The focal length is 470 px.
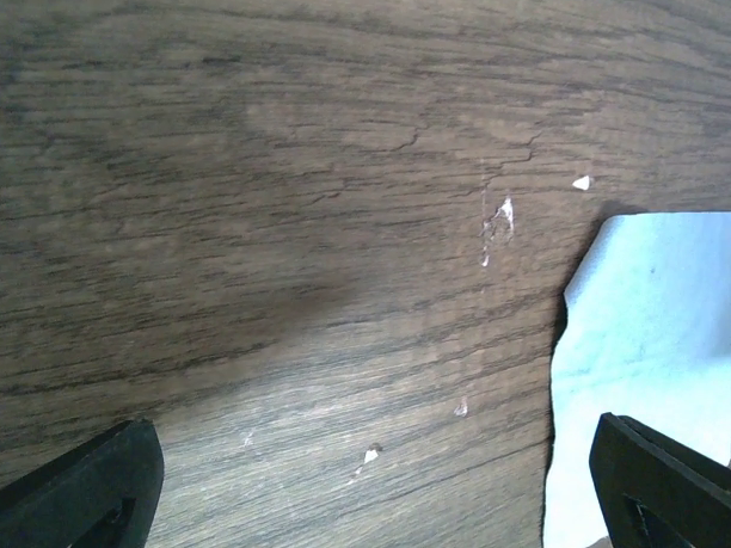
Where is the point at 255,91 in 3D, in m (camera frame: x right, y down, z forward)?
(-0.025, -0.042, 0.108)

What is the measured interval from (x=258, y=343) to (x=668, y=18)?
194 millimetres

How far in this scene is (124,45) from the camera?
9.5 cm

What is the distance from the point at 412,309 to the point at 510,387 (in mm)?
50

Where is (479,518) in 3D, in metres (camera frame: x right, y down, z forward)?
(0.039, 0.083, 0.157)

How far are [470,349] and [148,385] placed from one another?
92 mm

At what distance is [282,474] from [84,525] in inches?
2.19

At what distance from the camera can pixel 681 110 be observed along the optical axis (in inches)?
7.36

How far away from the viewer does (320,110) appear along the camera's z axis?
0.380ft

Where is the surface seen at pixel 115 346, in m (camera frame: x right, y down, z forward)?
(-0.053, 0.016, 0.100)

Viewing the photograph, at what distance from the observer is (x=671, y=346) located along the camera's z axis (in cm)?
20.1

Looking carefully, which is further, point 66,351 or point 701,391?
point 701,391

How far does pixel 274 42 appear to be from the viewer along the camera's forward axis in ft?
0.357

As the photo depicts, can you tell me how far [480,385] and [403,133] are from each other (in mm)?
82

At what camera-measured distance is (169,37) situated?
98 mm

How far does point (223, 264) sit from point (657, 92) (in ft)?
0.578

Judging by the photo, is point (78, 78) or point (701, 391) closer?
point (78, 78)

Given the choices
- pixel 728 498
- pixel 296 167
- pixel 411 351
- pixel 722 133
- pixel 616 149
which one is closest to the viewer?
pixel 728 498

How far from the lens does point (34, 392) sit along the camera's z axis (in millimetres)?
94

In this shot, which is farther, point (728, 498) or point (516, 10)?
point (516, 10)

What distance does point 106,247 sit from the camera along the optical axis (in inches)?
3.83

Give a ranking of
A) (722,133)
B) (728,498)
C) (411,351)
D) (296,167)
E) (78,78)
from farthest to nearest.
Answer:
(722,133) > (411,351) > (296,167) > (78,78) > (728,498)

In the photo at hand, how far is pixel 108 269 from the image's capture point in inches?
3.85
